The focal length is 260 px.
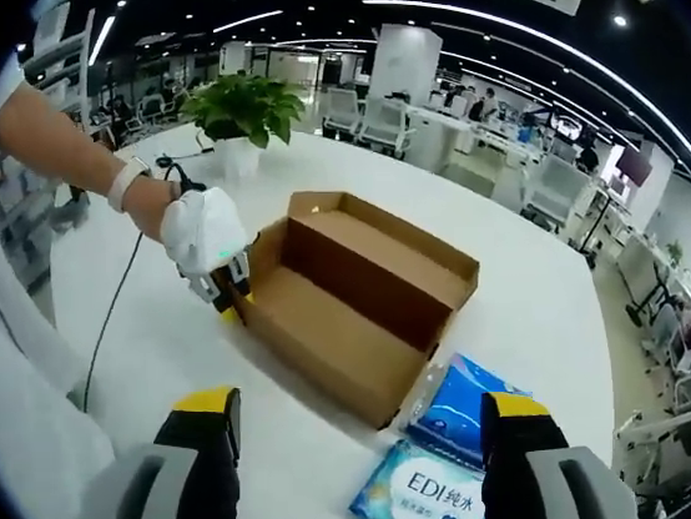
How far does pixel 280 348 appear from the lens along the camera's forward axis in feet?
0.990

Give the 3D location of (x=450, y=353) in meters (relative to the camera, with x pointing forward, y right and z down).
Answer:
(0.355, 0.158, 0.140)

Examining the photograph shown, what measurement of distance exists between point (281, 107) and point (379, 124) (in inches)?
93.59

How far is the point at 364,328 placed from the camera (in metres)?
0.371

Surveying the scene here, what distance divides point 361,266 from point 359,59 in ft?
19.227

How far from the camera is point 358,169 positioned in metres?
0.870

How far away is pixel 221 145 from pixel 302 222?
0.475m

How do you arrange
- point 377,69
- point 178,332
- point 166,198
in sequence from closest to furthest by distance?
point 166,198, point 178,332, point 377,69

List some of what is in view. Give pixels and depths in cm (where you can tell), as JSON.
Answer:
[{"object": "black cable", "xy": [102, 332]}, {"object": "table", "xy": [121, 298]}, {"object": "potted green plant", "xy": [240, 109], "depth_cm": 57.7}]

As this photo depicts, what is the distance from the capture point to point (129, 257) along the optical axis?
417 millimetres

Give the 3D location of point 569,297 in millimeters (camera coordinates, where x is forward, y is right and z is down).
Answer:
(498, 585, 88)

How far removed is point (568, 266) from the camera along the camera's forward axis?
0.615 meters

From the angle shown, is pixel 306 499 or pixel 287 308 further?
pixel 287 308

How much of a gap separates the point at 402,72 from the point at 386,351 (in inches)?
209.66

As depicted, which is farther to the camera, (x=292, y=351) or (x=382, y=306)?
(x=382, y=306)

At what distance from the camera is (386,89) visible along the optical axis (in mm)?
4312

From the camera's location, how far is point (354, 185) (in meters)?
0.755

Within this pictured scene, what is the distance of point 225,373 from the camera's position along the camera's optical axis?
0.949 feet
